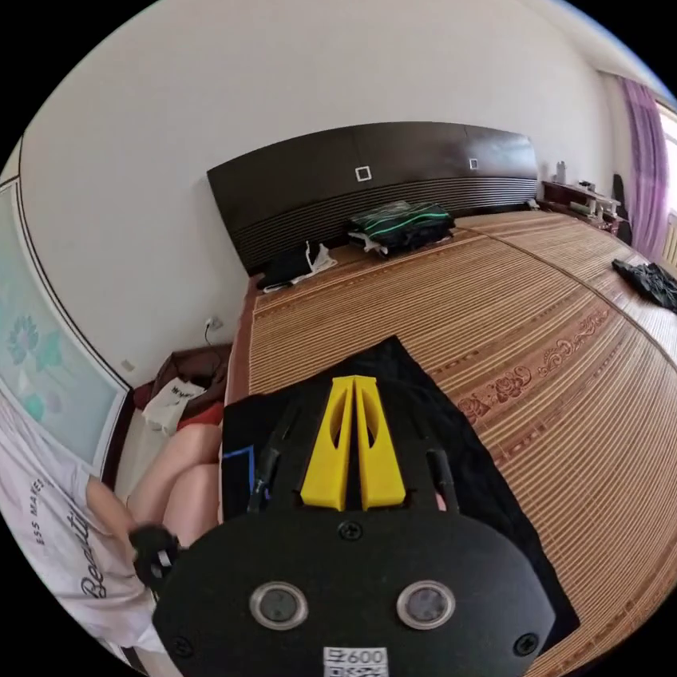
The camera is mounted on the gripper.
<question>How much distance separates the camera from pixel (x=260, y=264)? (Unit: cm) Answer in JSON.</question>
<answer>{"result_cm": 139}</answer>
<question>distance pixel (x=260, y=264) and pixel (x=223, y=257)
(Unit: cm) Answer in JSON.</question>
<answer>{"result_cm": 32}</answer>
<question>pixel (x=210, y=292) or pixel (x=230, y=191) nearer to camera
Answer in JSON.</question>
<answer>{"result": "pixel (x=230, y=191)"}</answer>
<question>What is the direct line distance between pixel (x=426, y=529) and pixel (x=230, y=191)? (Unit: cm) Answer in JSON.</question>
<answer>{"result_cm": 157}</answer>
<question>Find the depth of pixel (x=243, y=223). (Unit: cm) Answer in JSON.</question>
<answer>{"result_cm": 123}</answer>
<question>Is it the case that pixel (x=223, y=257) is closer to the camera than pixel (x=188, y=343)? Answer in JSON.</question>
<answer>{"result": true}</answer>
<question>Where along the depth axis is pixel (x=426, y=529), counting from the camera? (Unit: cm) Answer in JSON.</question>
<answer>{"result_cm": 4}</answer>
